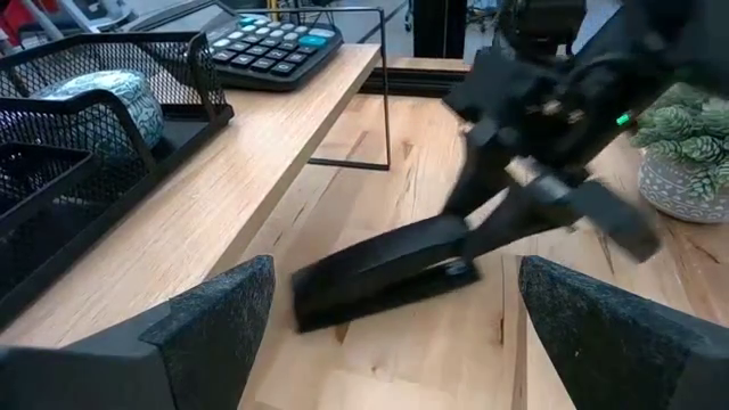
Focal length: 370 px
Question: If someone wants to set a spoon beside the fuzzy green plant at (681, 134) on the same side as the gripper, which side, right or left, in the camera's view should they use? Return JSON.
Answer: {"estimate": "left"}

Question: If the hand sits mid-frame, which side of it, left or right, has more room to spare because of the organizer at (87, 199)? Return JSON.
Answer: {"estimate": "right"}

